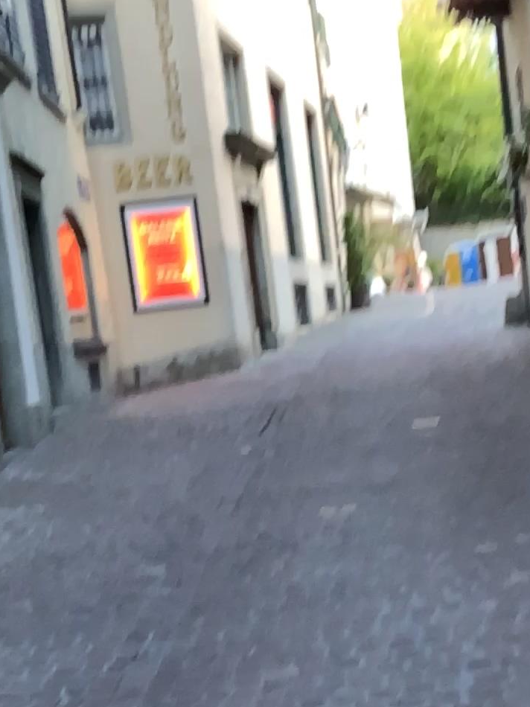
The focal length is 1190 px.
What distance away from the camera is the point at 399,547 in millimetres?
4684

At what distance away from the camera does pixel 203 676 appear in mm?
3654

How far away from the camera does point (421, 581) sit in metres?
4.22

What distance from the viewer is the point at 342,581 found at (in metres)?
4.39
